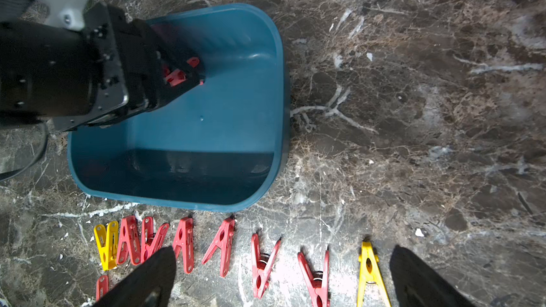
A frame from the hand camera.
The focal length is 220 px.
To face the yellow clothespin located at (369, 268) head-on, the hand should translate 0.078 m right and 0.101 m down.
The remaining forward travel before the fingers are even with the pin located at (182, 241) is 0.105 m.
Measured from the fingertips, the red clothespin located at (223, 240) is 0.161 m away.
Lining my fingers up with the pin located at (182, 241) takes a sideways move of 0.114 m left.
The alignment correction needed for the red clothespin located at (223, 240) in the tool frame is 0.063 m left and 0.112 m down.
